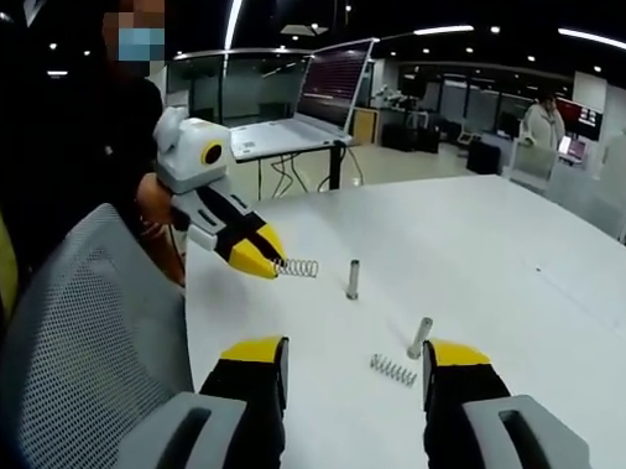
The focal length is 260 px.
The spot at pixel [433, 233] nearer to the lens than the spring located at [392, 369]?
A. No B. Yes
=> A. No
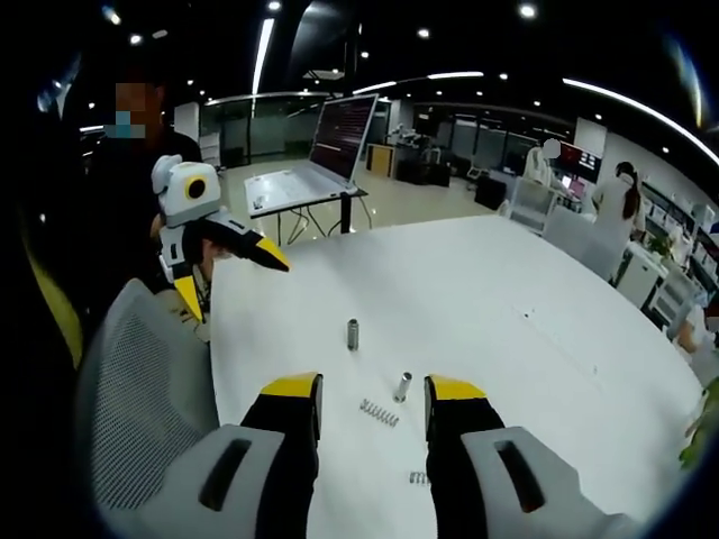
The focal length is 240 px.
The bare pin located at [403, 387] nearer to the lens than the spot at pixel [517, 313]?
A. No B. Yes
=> B. Yes
